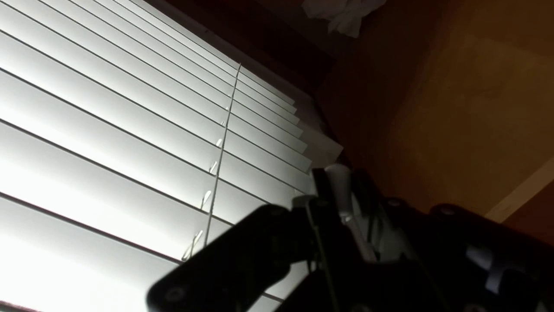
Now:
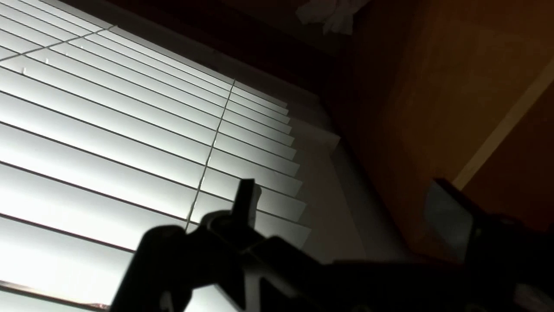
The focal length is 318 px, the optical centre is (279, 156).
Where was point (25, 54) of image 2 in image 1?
out of view
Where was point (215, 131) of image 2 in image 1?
[224, 127]
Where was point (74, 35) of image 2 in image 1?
out of view
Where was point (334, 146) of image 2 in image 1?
[335, 157]
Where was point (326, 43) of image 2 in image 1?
[329, 43]
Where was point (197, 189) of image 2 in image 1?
[210, 210]
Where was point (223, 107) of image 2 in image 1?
[230, 97]
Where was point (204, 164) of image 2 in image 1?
[213, 173]
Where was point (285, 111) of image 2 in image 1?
[294, 109]
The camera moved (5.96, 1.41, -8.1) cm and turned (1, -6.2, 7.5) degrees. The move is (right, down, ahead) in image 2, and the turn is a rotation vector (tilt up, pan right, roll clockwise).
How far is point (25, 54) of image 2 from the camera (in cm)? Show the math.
Match in image 1: out of view, so can't triangulate
Estimated depth: about 35.8 cm
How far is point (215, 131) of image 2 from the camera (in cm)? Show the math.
Match in image 1: (224, 127)
Lens distortion: small
Without the rotation = (224, 127) rotated by (-1, 6.2, -7.5) degrees = (256, 138)
Shift in x = 256 - 215 = 41 px
Pixels from centre = 256 - 279 = -23 px
Depth = (focal length * move right - pixels from centre * move ahead) / shift = (318 * 5.96 - (-23) * (-8.1)) / 41 = (1895.28 - 186.3) / 41 = 1708.98 / 41 = 41.7 cm
